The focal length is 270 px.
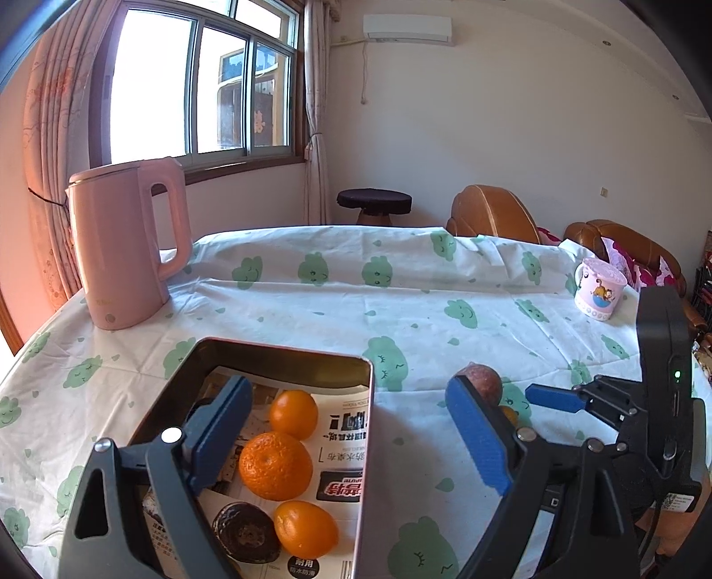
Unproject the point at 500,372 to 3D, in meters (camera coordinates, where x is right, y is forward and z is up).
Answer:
(0.158, 0.244, -0.070)

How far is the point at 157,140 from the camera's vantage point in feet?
2.841

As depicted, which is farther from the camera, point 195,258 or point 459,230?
point 459,230

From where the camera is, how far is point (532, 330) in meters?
0.302

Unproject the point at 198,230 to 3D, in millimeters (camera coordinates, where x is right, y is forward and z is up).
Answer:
(-762, 1199, 378)

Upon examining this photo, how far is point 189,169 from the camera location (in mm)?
1074

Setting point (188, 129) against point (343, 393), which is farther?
point (188, 129)

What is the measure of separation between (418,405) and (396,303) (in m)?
0.160

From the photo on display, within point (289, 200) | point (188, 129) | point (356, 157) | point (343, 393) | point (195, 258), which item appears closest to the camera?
point (343, 393)

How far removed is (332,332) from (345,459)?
146 mm

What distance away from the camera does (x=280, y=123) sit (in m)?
1.813

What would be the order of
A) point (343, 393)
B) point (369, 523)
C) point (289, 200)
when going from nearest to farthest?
point (369, 523) < point (343, 393) < point (289, 200)

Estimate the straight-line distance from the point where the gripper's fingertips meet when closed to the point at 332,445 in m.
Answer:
0.083

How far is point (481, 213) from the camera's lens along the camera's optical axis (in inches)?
50.89

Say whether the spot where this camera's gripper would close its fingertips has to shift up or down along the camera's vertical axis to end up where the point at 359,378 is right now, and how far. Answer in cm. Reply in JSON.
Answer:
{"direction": "down", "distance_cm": 2.4}

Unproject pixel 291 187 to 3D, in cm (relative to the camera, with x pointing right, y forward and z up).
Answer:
(-45.7, 200.1, 93.4)

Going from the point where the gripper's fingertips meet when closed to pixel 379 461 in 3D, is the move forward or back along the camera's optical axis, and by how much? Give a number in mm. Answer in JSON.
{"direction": "forward", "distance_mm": 40}

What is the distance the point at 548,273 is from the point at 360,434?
0.446 meters

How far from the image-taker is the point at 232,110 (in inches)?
50.28

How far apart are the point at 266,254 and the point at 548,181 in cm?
264.2

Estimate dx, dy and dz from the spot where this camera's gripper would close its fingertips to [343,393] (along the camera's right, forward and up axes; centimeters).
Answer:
(-0.4, 8.8, -3.9)

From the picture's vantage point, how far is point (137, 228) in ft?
0.844

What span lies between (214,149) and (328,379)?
1.614m

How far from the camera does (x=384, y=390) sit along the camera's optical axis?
0.228m

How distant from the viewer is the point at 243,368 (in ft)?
0.733

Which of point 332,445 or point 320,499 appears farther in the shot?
point 332,445

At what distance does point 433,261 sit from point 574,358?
0.253 metres
